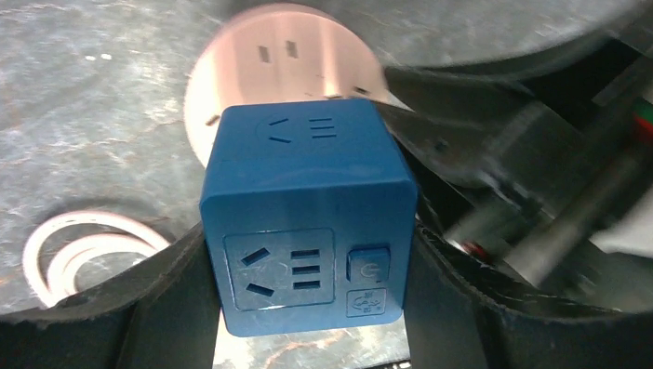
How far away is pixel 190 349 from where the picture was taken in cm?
9.9

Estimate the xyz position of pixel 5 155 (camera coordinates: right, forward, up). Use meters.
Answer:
(-0.171, 0.208, 0.015)

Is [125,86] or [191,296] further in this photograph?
[125,86]

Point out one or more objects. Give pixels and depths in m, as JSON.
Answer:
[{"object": "round pink socket", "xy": [275, 50], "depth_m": 0.184}, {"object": "plug", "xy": [308, 217], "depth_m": 0.108}]

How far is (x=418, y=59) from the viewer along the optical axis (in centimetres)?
22.6

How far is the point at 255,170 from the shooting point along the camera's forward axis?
0.360 feet

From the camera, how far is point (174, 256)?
0.102 meters

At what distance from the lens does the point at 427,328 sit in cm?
10.9

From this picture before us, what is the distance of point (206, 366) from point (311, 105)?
0.295ft

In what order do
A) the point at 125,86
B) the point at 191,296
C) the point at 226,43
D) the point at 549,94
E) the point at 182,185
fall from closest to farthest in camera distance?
the point at 191,296 < the point at 549,94 < the point at 226,43 < the point at 125,86 < the point at 182,185

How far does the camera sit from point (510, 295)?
0.257 ft

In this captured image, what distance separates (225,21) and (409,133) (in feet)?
0.374

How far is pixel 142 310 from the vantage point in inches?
2.86

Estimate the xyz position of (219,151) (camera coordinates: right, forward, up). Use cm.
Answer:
(-3.2, 11.8, 1.0)

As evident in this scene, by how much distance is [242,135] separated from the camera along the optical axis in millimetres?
126

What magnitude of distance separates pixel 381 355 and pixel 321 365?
2.12 inches

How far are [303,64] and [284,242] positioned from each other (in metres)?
0.105

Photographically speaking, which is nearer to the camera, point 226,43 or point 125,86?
point 226,43
